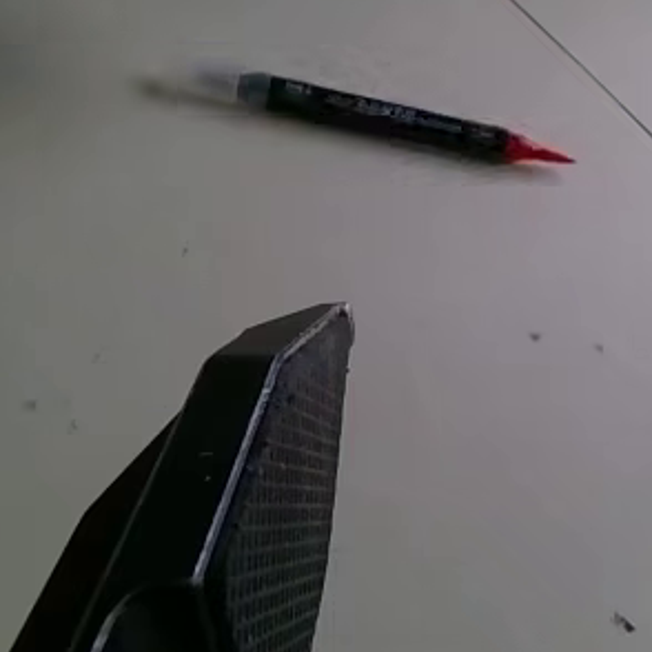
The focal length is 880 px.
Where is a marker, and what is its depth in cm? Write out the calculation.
Location: (320, 105)
Endpoints: (198, 77), (570, 162)
Apparent span = sqrt((570 - 198)^2 + (162 - 77)^2) = 382 px
Real span: about 11.5 cm
Distance = focal length * real span / apparent span = 880 * 11.5 / 382 = 26.5 cm
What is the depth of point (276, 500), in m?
0.072
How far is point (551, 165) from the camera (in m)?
0.279
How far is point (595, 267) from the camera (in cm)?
25.3
